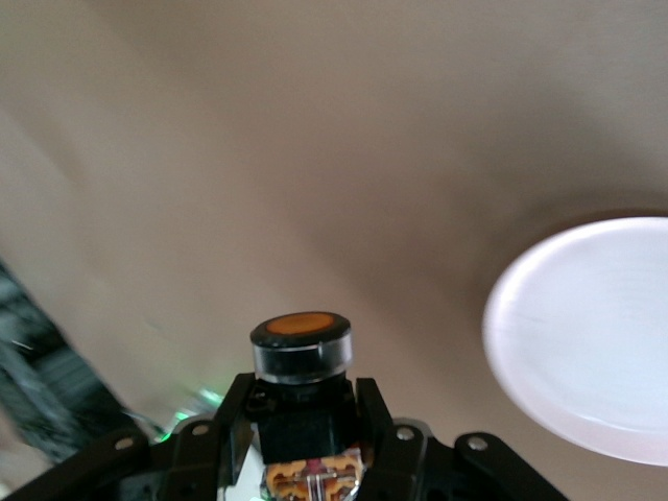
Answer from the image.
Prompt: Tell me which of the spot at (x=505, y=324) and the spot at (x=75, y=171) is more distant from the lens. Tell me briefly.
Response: The spot at (x=75, y=171) lies farther out.

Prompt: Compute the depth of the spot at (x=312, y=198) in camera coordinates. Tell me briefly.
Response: Estimated at 36.9 centimeters.

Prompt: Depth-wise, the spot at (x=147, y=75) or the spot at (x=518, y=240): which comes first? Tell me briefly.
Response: It looks like the spot at (x=518, y=240) is nearer.

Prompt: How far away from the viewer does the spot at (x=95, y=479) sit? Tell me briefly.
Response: 9.6 centimeters or so.

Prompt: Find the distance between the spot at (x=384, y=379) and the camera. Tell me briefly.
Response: The depth is 40.3 centimeters.

